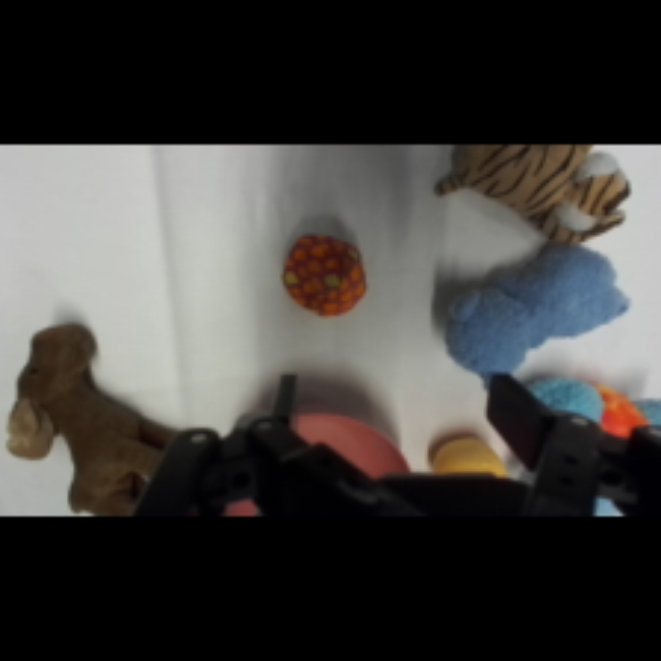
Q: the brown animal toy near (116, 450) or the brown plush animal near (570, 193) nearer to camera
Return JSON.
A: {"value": "brown plush animal"}
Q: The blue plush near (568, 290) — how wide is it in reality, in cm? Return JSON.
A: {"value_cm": 6.2}
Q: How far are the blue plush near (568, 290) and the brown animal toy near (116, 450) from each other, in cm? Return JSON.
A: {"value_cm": 40.2}
